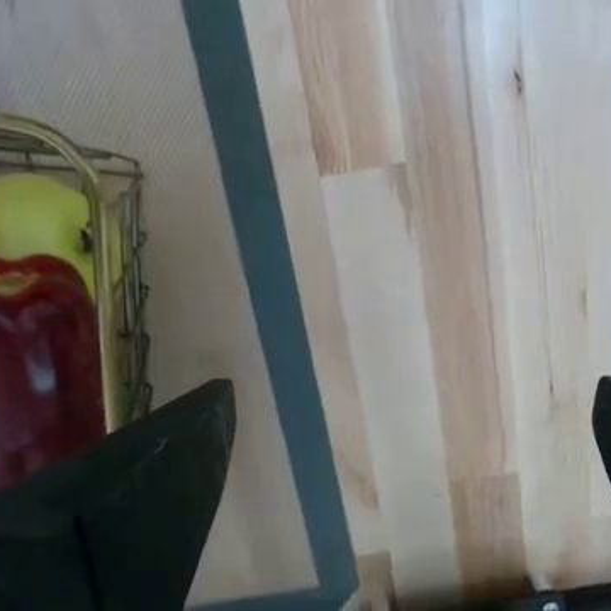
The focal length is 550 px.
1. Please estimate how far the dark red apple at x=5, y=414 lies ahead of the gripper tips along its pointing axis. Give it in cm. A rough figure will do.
5 cm.
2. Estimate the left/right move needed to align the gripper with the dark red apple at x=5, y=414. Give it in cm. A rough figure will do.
Left by 12 cm.
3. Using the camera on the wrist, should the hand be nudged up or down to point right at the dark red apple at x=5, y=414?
Down.
